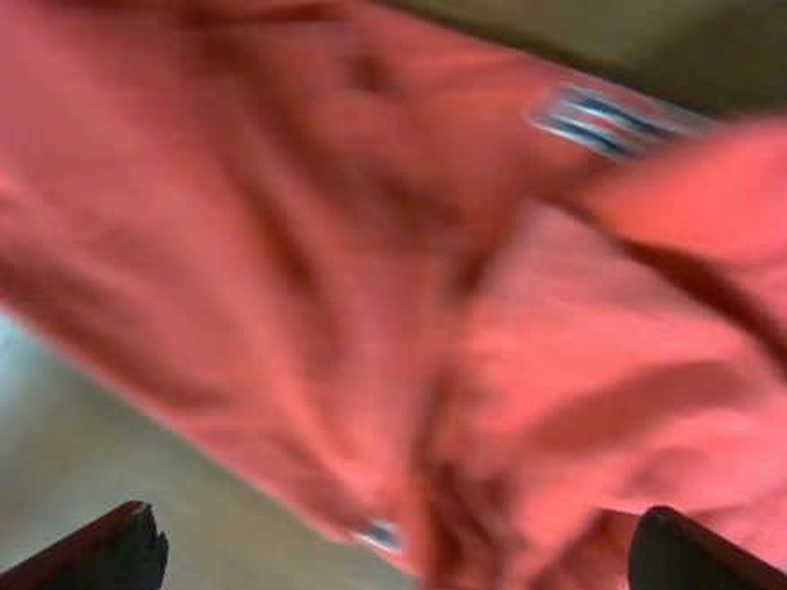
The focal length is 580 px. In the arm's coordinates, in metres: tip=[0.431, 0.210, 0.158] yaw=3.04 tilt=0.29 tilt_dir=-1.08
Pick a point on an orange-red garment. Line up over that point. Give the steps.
Orange-red garment: at (499, 339)
Going straight down, the gripper lands at: (457, 345)
Error right in the picture ≈ 0.016 m
Error up in the picture ≈ 0.005 m
Picture right, in the arm's axes = (cos(yaw), sin(yaw)) = (cos(3.04), sin(3.04)) = (-0.995, 0.101)
Picture up, in the arm's axes = (-sin(yaw), cos(yaw)) = (-0.101, -0.995)
Move = error right * picture right + error up * picture up = 0.016 * (-0.995, 0.101) + 0.005 * (-0.101, -0.995) = (-0.016, -0.003) m
Goal = tip + move = (0.431, 0.210) + (-0.016, -0.003) = (0.415, 0.207) m
Length of the move = sqrt((-0.016)^2 + (-0.003)^2) = 0.016 m
Lined up already (within 0.02 m)? 0.016 < 0.02, so yes
